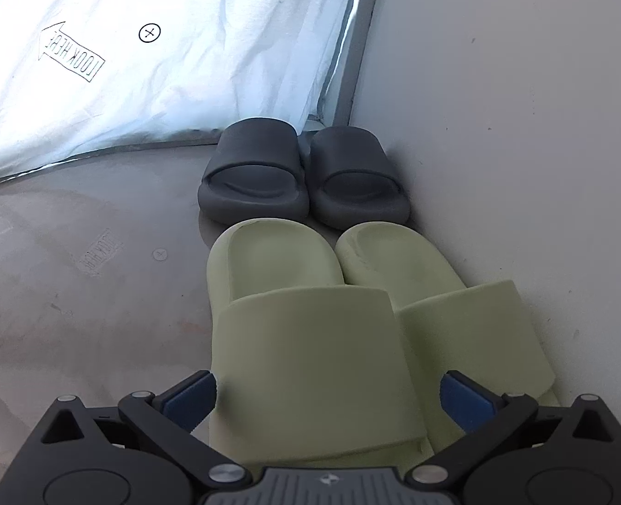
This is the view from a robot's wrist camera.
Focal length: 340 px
**Question:** Estimate the distance between the camera and the point at [291, 491]. Round it. Tell me briefly.
**Answer:** Estimated at 5 cm.

**Question:** The point at [104, 319] from the point at [147, 143], distance? Round it. Tell me briefly.
**Answer:** Close to 34 cm.

**Question:** What's the depth of the point at [104, 319] in this frame? Round it. Tell me briefly.
**Answer:** It's about 23 cm away.

**Question:** Pick the nearer of the point at [160, 156] and the point at [592, 139]. Tell me briefly.
**Answer:** Pretty sure it's the point at [592, 139].

